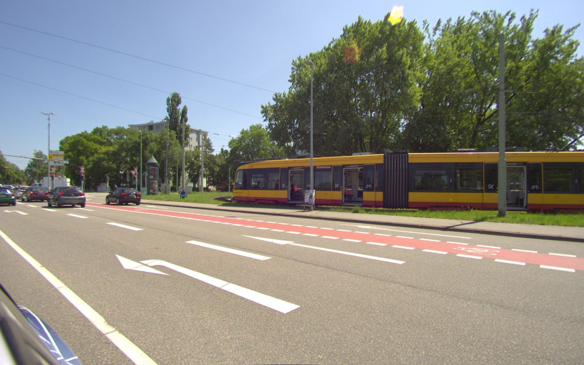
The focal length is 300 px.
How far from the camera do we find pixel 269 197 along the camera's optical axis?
22.0 m

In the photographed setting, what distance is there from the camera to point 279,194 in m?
21.4

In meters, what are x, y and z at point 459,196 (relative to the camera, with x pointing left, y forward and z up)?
(-9.19, 16.23, -0.79)

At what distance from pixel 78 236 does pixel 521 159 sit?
1975cm

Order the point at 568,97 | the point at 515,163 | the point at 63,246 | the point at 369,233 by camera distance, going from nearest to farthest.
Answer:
the point at 63,246 < the point at 369,233 < the point at 515,163 < the point at 568,97

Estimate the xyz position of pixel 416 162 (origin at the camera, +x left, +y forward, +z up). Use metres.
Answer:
(-7.09, 16.69, 0.99)

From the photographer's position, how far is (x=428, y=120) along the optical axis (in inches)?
1164

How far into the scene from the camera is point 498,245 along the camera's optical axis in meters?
7.84

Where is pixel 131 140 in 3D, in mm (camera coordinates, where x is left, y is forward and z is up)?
(41095, 79979, 10493)

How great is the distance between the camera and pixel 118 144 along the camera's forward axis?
76211 mm

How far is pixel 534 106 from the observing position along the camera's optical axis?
30690mm

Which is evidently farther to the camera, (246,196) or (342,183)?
(246,196)

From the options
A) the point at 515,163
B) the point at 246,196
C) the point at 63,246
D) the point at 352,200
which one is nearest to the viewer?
the point at 63,246

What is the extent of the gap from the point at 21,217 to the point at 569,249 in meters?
21.3

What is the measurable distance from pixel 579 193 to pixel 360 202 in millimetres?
11121

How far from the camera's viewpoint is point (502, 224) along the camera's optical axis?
1165 cm

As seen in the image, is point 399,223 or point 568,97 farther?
point 568,97

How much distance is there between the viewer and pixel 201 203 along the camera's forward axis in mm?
26186

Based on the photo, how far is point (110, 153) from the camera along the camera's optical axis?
7576 cm

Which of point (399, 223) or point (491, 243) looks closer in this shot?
point (491, 243)

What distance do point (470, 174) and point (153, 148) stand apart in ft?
243

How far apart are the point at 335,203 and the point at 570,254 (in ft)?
41.3

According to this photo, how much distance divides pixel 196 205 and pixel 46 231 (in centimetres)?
1464
